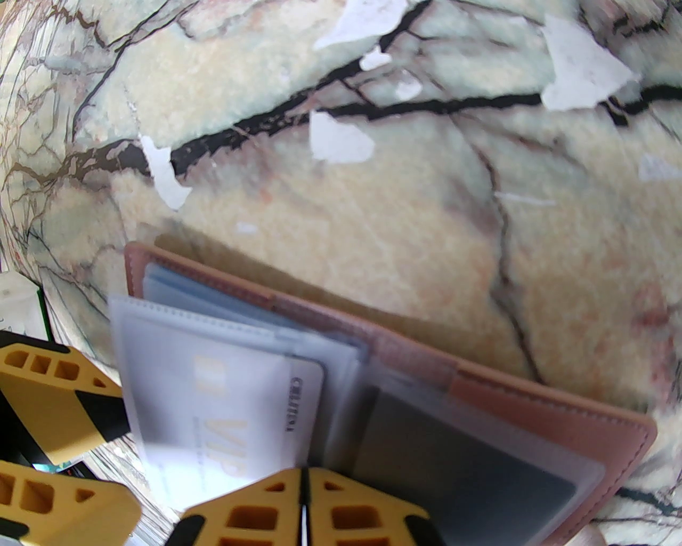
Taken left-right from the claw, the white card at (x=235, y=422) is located 2 centimeters left.
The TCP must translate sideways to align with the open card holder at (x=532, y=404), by 4 centimeters right.
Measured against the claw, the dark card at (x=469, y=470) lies right.
